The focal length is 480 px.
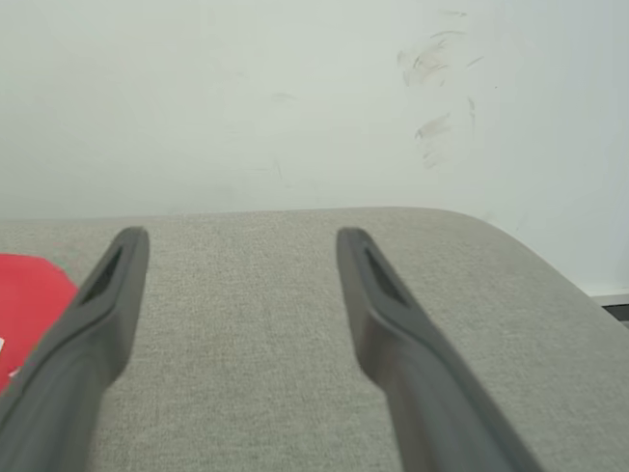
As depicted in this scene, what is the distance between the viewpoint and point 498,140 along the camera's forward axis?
69.6cm

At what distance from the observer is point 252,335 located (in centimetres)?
29.3

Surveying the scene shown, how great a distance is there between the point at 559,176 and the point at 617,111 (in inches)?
4.52

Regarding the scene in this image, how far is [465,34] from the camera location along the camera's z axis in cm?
60.6

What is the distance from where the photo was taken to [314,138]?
62.6 cm

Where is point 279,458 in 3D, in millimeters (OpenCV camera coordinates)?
(-17, 106, 229)

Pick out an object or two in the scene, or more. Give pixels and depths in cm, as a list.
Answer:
- white wall (201, 17): 51.8 cm

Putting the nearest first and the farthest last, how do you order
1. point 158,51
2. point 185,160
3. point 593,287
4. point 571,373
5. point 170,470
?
point 170,470
point 571,373
point 158,51
point 185,160
point 593,287

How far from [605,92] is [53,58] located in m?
0.728

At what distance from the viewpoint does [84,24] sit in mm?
489

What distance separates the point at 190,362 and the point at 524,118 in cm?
60.0

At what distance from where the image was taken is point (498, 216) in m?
0.765

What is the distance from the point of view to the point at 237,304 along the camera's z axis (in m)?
0.318

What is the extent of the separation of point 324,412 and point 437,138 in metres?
0.499

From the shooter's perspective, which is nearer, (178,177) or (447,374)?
(447,374)

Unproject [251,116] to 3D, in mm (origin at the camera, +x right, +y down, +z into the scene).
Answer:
(-80, -153, 591)

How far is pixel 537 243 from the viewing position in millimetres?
816

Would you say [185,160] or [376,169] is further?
[376,169]
